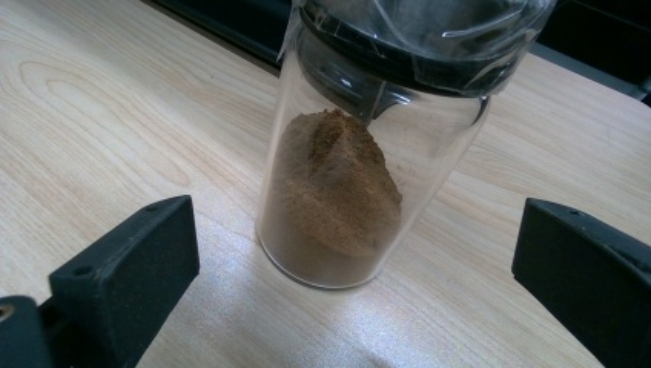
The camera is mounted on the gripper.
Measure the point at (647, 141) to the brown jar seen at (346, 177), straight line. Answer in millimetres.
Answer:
227
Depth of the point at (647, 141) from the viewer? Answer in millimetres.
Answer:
189
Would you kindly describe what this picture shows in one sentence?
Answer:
A clear container with a black lid, partly filled with brown powder, stands on a pale wood-grain table between two black gripper fingers.
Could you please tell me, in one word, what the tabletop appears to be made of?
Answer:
Wood
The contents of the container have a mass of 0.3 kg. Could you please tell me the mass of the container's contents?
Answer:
0.3 kg
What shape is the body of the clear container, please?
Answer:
Roughly cylindrical
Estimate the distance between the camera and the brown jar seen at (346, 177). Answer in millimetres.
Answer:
53
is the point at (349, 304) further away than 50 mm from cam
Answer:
yes
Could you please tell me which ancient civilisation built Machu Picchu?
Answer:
The Inca
